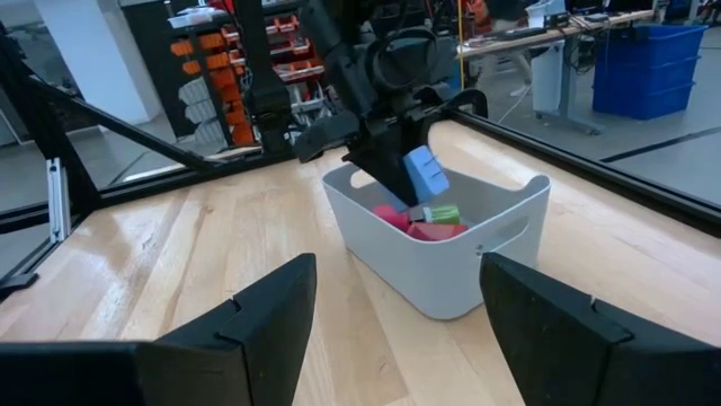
In this photo, is the gripper on the left or the right side of the smooth matt grey plastic bin located at column 429, row 270?
1) left
2) right
1) left
The red block located at column 426, row 231 left or right of gripper?
1) right
2) left
1) right
Gripper should close in on the smooth matt grey plastic bin located at column 429, row 270. Down or up in the image?
1) down
2) up
1) down
